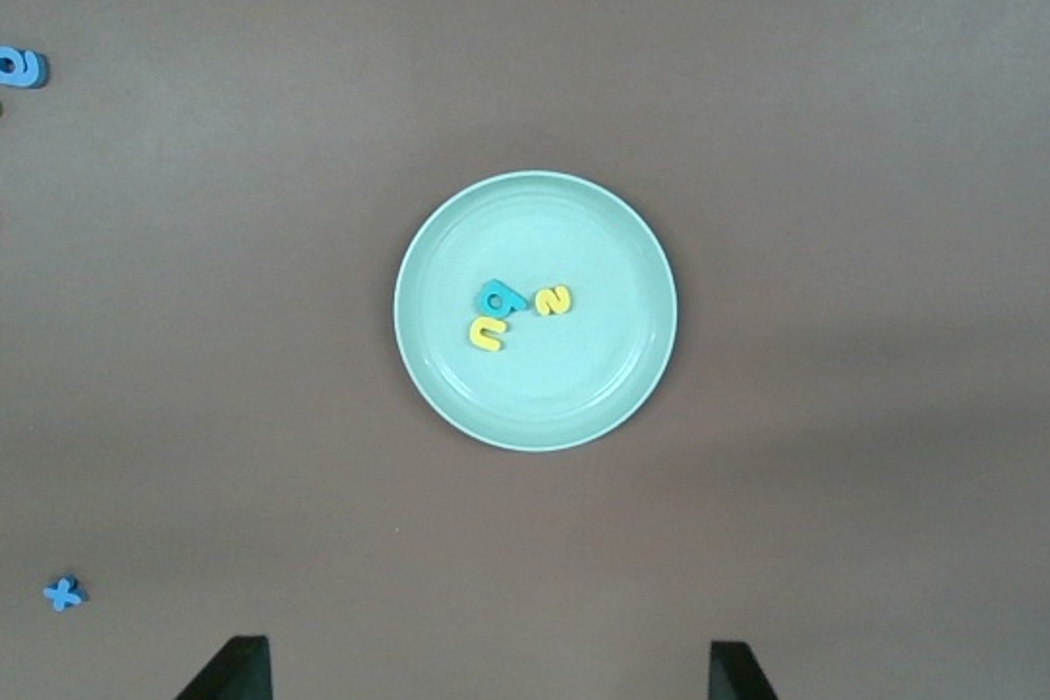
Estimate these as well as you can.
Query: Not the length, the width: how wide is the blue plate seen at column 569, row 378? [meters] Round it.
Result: roughly 0.20 meters
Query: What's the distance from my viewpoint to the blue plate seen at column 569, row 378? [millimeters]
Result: Somewhere near 556 millimeters.
